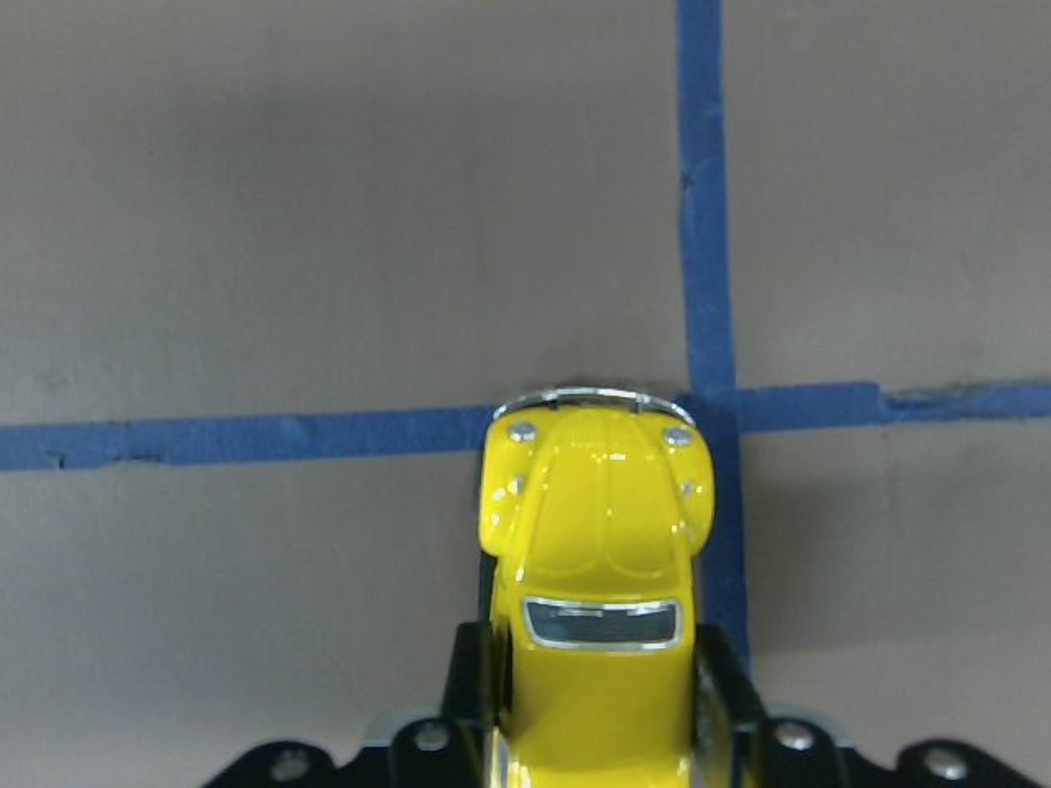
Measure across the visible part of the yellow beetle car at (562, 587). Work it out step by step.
Physical size ≈ 3.9 cm
Edge pixels: (491, 587), (692, 587)
Size in pixels = 692 - 491 = 201 px
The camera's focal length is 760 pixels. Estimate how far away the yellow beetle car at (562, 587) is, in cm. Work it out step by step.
Distance from the camera = focal length · physical size / size in pixels = 760 · 3.9 / 201 = 14.7 cm
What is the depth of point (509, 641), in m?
0.143
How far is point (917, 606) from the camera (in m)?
0.178
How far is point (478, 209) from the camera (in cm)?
16.6
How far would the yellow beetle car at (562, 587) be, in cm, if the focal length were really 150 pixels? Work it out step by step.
Distance from the camera = focal length · physical size / size in pixels = 150 · 3.9 / 201 = 2.9 cm
